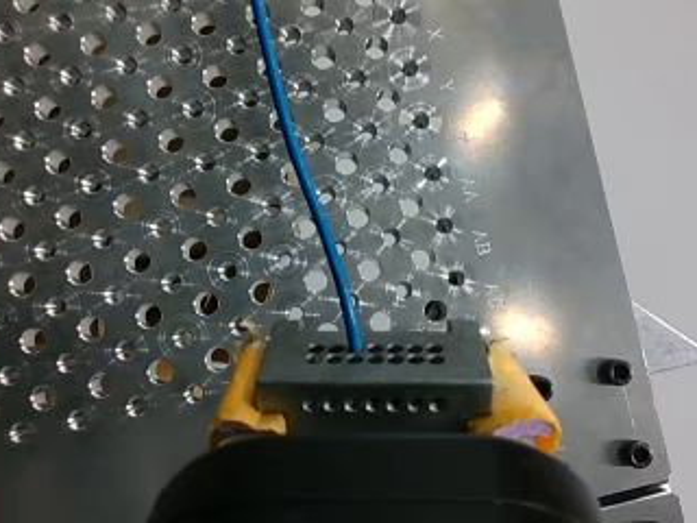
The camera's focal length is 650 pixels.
- the surface at (105, 166) or the dark rectangular connector near (375, 365) in front: the dark rectangular connector near (375, 365)
- estimated depth of the surface at (255, 134): 9.5 inches
- depth reading for the surface at (221, 227): 9.3 inches
- Distance (the surface at (221, 227), the dark rectangular connector near (375, 365)): 5.3 inches
- depth reading for the surface at (395, 147): 9.5 inches
